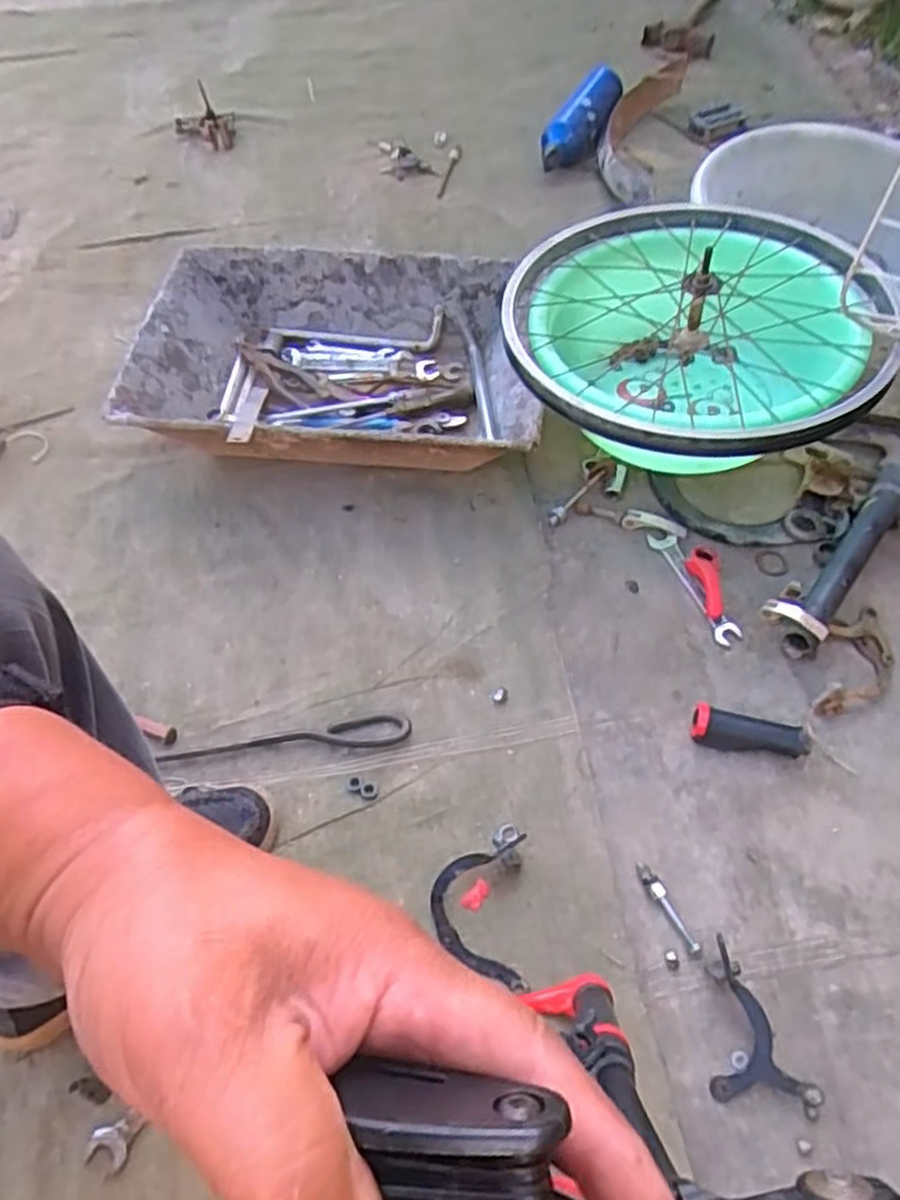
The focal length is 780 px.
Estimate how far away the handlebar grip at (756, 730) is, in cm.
72.4
